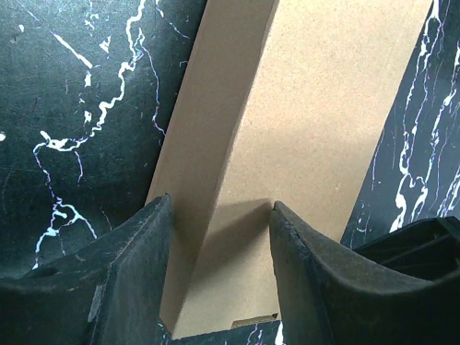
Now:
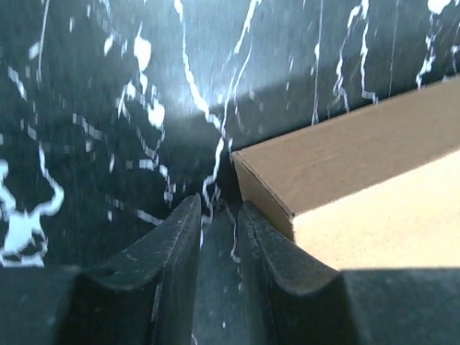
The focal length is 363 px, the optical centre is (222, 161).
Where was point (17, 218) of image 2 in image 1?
out of view
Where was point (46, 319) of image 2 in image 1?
on the gripper
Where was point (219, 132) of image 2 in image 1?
out of view
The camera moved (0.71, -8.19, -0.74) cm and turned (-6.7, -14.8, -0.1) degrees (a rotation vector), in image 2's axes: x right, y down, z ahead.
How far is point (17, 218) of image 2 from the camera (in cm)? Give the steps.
In image 1: out of view, so can't triangulate
Depth ≈ 12.5 cm
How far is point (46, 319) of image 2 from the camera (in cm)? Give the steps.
In image 1: it moves with the camera, so can't triangulate
Depth ≈ 3.1 cm
